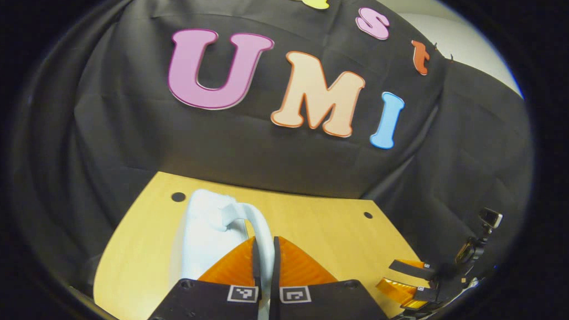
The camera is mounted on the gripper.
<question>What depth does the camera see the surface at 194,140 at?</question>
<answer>I'd estimate 56.6 cm.</answer>
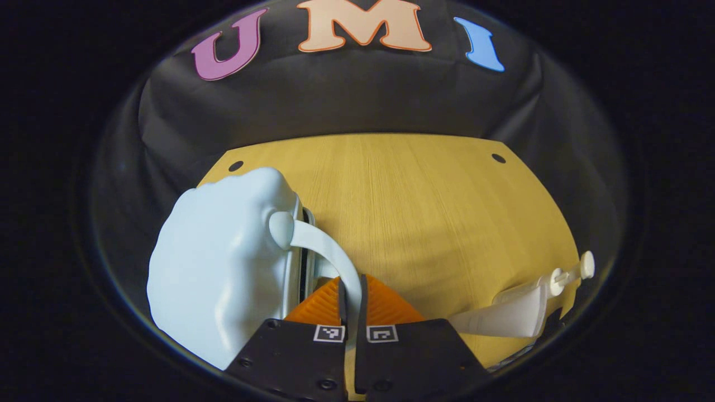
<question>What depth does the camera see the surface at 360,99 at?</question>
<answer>I'd estimate 43.0 cm.</answer>
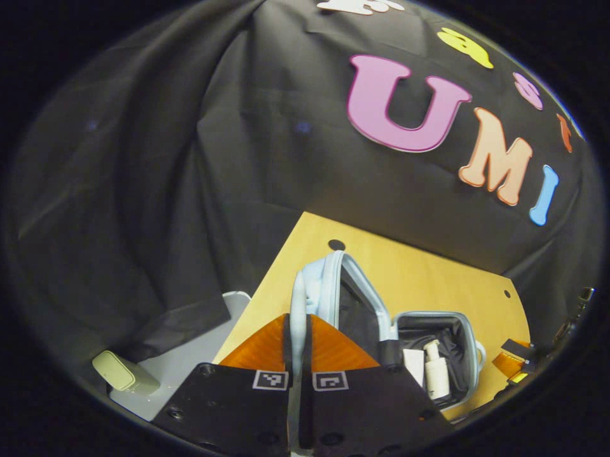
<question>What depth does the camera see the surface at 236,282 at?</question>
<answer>I'd estimate 101.6 cm.</answer>
